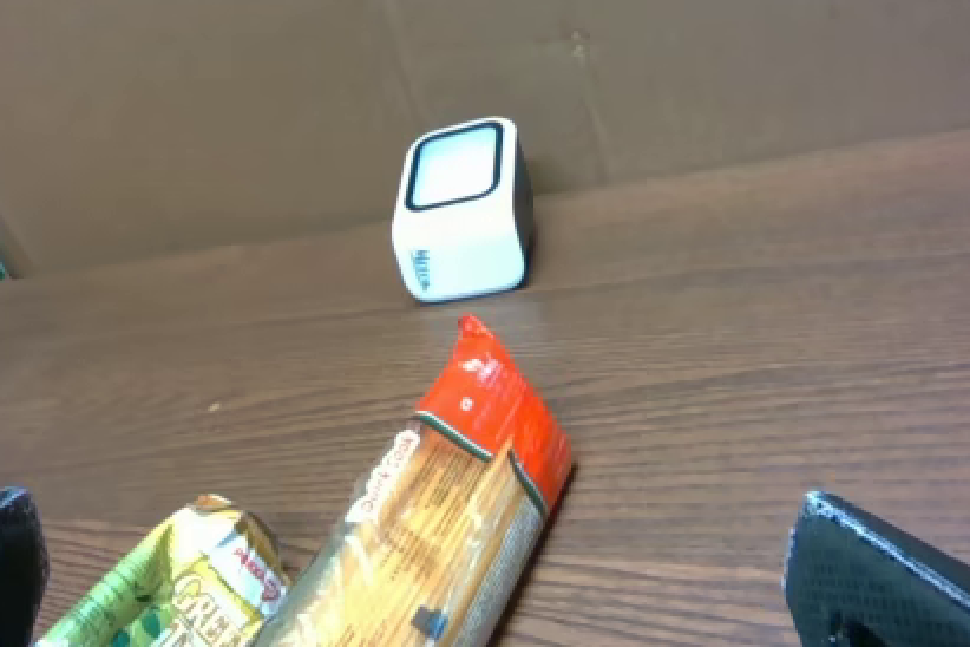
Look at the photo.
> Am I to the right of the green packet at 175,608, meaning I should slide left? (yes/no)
Yes.
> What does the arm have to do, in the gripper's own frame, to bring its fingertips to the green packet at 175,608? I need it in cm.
9.9 cm to the left, 19.3 cm down, 15.2 cm forward.
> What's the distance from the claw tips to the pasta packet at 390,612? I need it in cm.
19.4 cm.
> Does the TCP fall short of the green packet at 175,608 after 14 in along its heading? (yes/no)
No.
